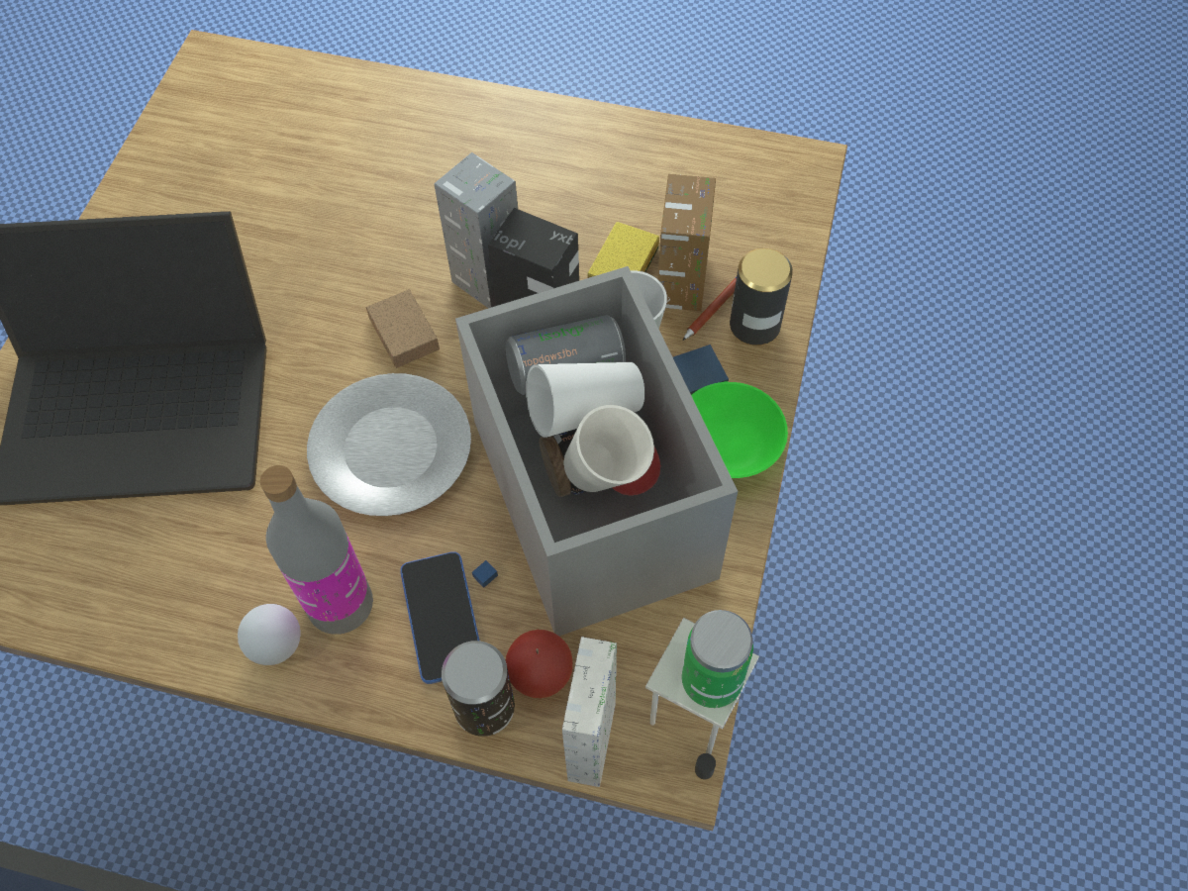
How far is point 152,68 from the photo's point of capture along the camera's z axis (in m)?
2.69

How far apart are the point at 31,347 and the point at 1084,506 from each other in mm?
1720

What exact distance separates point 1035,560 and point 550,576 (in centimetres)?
120.4

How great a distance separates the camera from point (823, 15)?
275.7 centimetres

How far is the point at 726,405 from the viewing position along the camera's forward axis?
4.836 ft

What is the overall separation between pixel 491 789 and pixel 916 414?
1030mm

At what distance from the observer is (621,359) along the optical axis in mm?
1321

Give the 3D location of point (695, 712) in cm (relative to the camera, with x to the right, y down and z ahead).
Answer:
(9.9, 25.9, 115.9)

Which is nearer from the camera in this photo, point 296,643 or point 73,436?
point 296,643

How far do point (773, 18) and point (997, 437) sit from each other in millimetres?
1165

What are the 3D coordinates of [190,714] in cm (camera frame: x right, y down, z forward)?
(-66.2, 44.1, 195.6)

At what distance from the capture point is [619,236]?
159.0 centimetres

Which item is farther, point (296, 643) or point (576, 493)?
point (576, 493)

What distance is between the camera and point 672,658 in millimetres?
1185

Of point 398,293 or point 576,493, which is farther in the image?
point 398,293

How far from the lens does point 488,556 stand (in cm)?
138.8

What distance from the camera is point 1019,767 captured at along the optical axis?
1.90m

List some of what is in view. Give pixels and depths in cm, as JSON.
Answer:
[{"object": "laptop", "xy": [130, 358], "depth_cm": 151.4}, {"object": "phone", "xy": [438, 610], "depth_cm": 134.7}]
